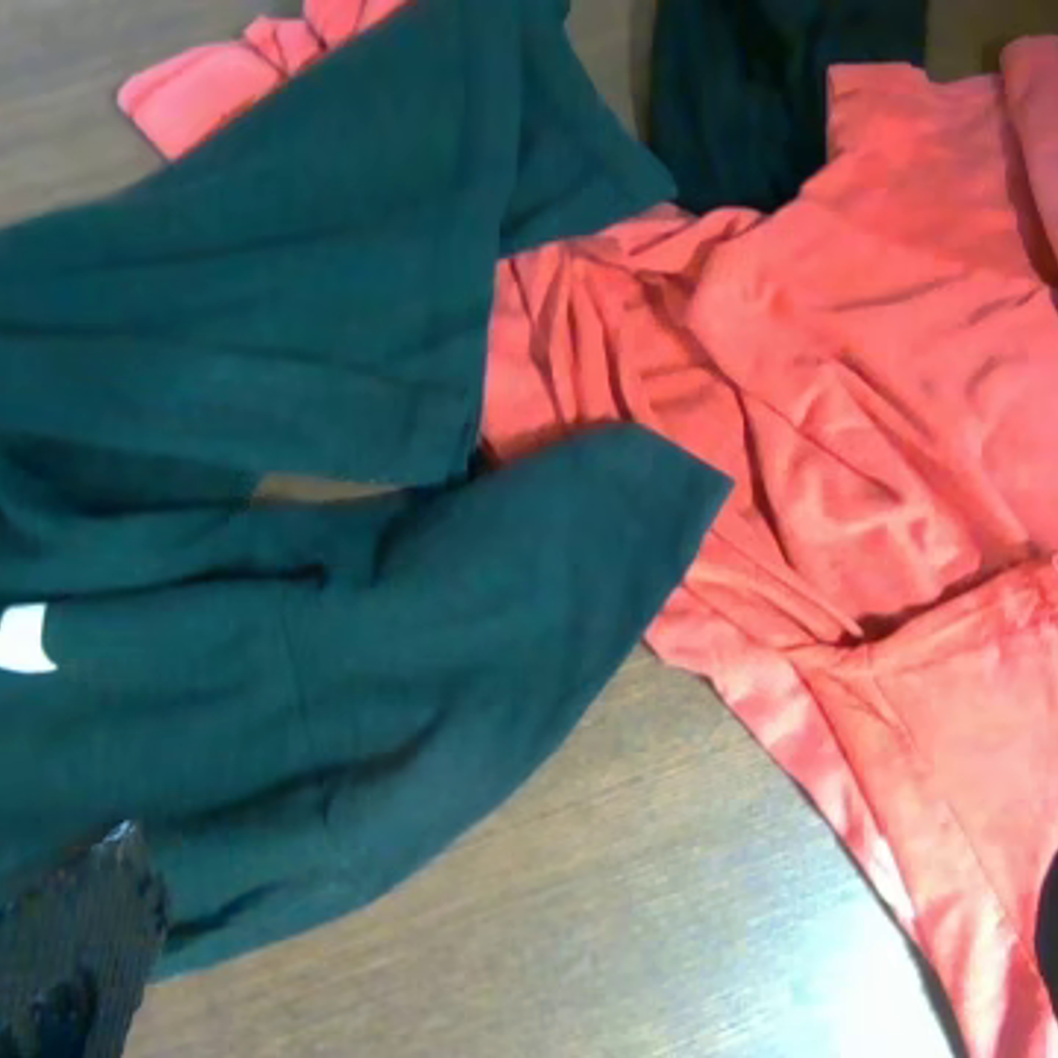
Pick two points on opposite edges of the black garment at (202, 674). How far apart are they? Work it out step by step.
Physical size ≈ 33.0 cm
Edge pixels: (1, 234), (315, 921)
Apparent size = √((315 − 1)² + (921 − 234)²) = 755 px
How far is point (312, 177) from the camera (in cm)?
43.5
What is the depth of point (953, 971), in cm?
38.1
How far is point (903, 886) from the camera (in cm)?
39.2
